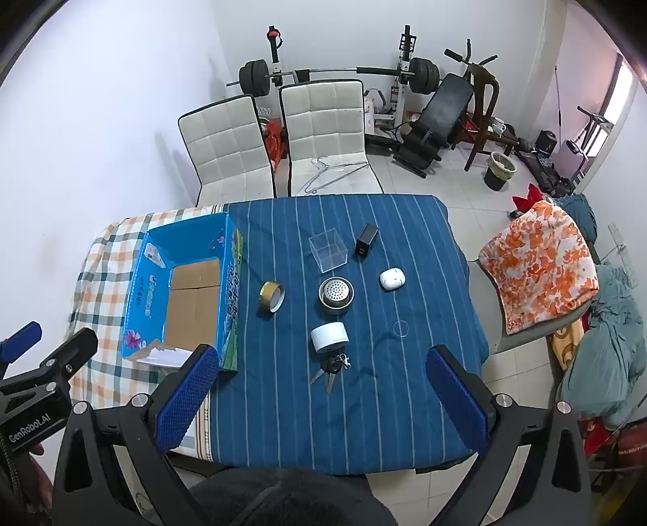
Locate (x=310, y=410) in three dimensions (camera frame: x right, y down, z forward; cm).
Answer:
(-2.1, 26.3, 43.2)

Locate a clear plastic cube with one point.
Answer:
(329, 250)

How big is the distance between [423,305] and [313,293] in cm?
24.3

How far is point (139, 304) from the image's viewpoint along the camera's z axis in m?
0.462

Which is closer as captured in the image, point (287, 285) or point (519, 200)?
point (287, 285)

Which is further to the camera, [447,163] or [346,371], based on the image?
[447,163]

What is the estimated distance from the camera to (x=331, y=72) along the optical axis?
1.516 m

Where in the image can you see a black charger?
(366, 240)

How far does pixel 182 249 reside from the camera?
1.843ft

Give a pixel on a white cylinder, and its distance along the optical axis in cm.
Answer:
(329, 337), 44.0 cm

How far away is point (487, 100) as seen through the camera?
1.373 meters

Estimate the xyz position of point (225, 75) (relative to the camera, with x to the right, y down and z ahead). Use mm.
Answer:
(-823, -1696, 1494)

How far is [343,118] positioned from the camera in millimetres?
1028

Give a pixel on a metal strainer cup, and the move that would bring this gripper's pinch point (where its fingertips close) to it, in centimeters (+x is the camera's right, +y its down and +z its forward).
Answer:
(337, 294), offset (3.0, 0.2, 35.6)

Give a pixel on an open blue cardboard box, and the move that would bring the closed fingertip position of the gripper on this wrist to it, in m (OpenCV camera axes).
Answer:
(142, 299), offset (-0.423, 0.022, 0.347)

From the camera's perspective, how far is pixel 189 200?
51.02 inches

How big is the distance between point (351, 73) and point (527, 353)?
7.827 feet

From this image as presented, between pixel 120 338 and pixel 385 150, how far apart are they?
6.879 ft

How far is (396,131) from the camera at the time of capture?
1.832 m

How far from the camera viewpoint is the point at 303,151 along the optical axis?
45.09 inches

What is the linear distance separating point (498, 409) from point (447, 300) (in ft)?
1.649

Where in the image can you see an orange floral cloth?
[538, 258]

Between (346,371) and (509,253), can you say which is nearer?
(346,371)
